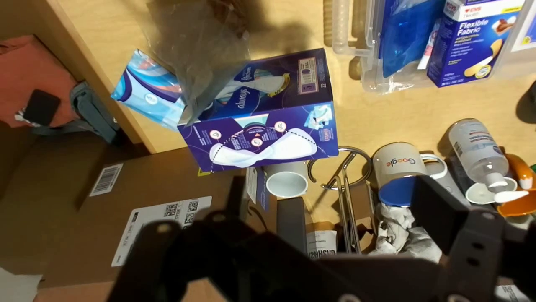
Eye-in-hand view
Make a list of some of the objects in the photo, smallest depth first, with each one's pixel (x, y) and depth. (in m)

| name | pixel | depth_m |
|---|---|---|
| cardboard box | [472, 34] | 0.363 |
| cardboard box | [279, 109] | 0.374 |
| light blue plastic package | [408, 25] | 0.391 |
| clear plastic bag | [205, 42] | 0.391 |
| clear plastic bin | [372, 80] | 0.427 |
| clear plastic bottle | [482, 160] | 0.488 |
| light blue plastic package | [145, 86] | 0.509 |
| white cup | [478, 193] | 0.544 |
| white Google mug | [395, 165] | 0.558 |
| cardboard box | [165, 184] | 0.559 |
| white cup | [392, 161] | 0.565 |
| white cup | [289, 180] | 0.579 |
| cardboard box | [45, 193] | 0.937 |

